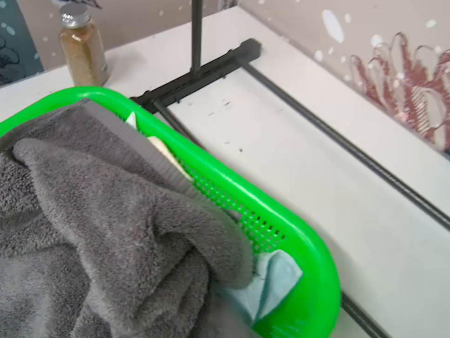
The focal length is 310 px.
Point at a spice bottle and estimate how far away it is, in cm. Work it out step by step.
Location: (83, 47)
Edge pixels: (62, 50), (102, 41)
Size in pixels = sqrt((102 - 62)**2 + (50 - 41)**2) = 41 px
Actual size ~ 6.1 cm
Distance from the camera = focal length * actual size / size in pixels = 310 * 6.1 / 41 = 46.1 cm
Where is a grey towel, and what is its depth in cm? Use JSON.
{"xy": [93, 226], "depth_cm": 21.6}
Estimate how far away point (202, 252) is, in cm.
26.1
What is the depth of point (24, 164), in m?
0.254
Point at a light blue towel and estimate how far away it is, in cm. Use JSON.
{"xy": [274, 284], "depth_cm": 30.5}
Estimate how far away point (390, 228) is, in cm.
41.1
